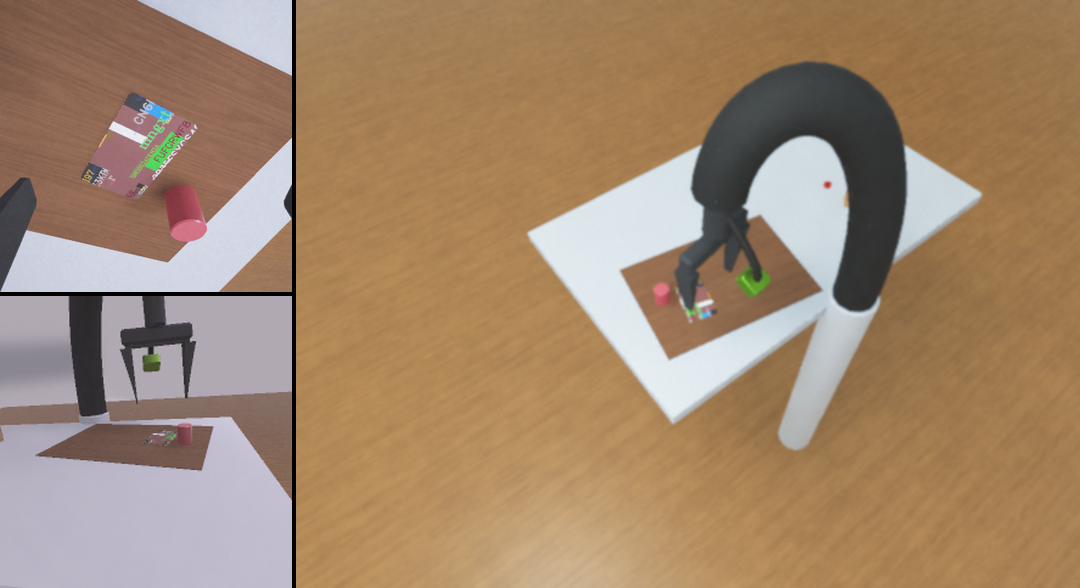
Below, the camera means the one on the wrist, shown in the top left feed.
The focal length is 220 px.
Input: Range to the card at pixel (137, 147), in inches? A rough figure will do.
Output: 7 inches
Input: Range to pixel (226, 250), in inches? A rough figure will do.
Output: 10 inches
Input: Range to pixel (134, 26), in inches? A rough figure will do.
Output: 5 inches
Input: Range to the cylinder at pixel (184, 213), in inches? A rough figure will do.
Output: 7 inches
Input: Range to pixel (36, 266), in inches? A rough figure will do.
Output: 10 inches
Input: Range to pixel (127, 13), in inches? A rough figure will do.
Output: 5 inches
